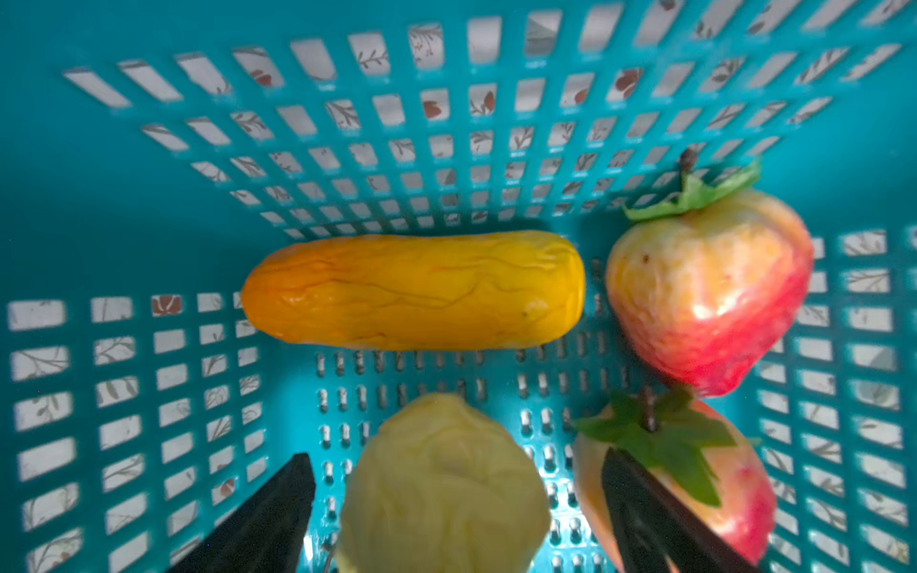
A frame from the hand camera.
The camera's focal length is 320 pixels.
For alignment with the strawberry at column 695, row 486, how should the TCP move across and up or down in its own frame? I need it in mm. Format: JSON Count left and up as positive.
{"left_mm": -69, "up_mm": -2}
